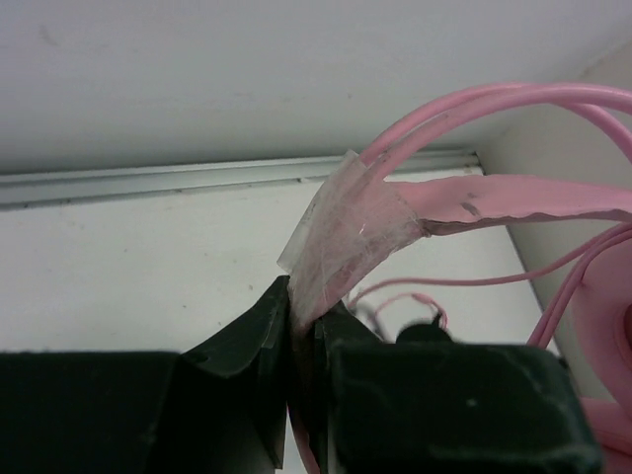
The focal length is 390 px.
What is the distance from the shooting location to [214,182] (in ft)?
2.064

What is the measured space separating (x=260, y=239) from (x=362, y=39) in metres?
0.321

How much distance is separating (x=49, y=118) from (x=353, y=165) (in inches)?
19.12

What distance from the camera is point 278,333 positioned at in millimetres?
96

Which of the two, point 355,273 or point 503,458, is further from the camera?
point 355,273

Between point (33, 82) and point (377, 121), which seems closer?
point (33, 82)

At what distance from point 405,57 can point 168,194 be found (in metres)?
0.404

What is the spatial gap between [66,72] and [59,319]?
0.285 m

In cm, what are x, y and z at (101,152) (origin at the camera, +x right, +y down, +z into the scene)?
(-31.2, -12.9, 54.8)

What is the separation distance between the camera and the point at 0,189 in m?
0.498

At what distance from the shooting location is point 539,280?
2.978 feet

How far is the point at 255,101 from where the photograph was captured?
548 millimetres

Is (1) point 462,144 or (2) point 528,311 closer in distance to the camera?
(2) point 528,311

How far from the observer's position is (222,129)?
0.590 m

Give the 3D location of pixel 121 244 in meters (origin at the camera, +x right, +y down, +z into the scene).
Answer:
(-0.270, 0.003, 0.526)

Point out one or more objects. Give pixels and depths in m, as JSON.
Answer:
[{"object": "headband", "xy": [348, 229], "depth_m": 0.113}]

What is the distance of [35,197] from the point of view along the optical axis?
512 mm

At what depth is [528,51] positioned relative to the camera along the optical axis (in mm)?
634
